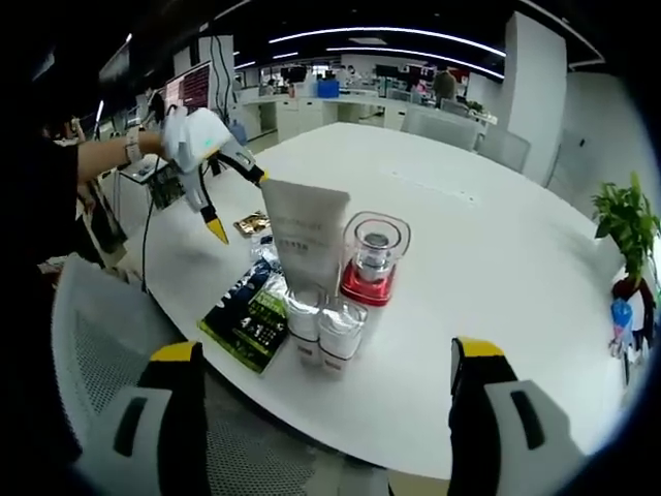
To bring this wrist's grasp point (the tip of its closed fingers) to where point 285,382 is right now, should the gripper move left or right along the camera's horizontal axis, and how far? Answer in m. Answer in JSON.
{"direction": "left", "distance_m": 0.057}

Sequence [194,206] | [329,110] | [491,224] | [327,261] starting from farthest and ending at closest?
[329,110]
[491,224]
[194,206]
[327,261]

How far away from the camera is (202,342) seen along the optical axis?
22.6cm

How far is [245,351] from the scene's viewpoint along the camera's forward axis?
0.725ft

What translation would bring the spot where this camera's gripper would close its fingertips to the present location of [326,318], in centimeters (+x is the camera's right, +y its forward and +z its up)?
(-1.2, 0.5, 1.0)

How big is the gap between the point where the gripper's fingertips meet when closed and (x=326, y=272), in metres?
0.05

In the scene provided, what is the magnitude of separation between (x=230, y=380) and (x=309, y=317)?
0.15m

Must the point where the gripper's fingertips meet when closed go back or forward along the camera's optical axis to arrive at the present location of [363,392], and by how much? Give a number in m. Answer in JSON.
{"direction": "forward", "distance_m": 0.062}

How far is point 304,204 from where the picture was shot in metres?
0.13

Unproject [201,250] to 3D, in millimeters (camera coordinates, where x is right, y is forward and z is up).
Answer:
(-230, 348, -6)

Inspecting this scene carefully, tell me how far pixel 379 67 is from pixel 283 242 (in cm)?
524.7

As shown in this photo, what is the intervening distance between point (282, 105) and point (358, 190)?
2.76 meters

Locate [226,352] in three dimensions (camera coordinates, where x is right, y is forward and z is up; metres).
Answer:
(-0.122, 0.219, -0.127)

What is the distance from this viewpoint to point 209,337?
23.2cm

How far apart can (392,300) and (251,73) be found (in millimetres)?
5926

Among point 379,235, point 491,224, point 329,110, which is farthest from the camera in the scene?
point 329,110

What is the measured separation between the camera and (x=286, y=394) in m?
0.19

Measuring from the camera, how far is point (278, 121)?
2.65 m

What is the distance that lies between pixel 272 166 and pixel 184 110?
1.465 feet

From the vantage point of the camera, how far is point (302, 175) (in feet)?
1.79

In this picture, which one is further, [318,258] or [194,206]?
[194,206]

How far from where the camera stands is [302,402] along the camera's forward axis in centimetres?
18.3

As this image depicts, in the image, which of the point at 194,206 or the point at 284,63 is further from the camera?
the point at 284,63

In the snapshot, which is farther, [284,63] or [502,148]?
[284,63]

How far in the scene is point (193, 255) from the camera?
0.34 meters

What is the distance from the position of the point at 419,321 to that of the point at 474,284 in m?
0.13

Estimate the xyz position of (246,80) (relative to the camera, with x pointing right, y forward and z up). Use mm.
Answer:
(-1989, 3831, 4056)
